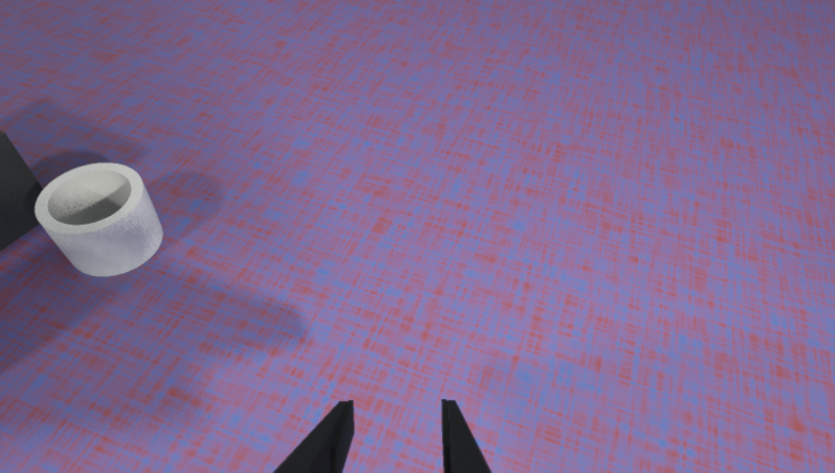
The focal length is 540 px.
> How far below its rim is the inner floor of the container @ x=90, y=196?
2.6 cm
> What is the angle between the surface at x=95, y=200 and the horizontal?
88°
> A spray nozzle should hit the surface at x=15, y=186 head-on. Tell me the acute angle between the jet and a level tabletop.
0°
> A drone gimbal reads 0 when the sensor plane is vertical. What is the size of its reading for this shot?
50°
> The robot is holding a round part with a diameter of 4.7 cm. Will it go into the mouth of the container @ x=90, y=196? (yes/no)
no
